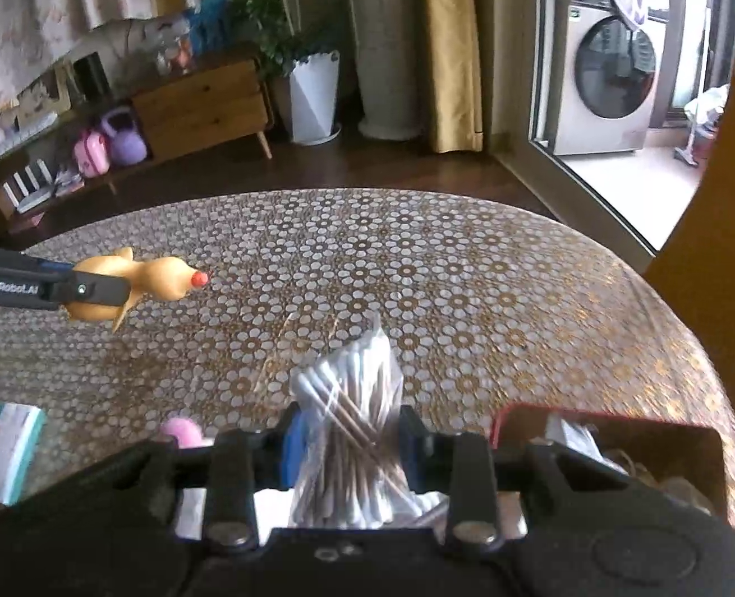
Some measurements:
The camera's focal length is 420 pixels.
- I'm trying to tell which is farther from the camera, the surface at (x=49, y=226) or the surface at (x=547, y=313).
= surface at (x=49, y=226)
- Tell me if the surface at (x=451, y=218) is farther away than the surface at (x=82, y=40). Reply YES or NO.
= NO
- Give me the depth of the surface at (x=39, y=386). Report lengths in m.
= 0.36
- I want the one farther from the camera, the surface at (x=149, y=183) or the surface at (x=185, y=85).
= surface at (x=149, y=183)
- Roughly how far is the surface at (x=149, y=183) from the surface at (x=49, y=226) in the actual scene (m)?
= 0.59
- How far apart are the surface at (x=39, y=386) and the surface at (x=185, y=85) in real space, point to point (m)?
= 1.35
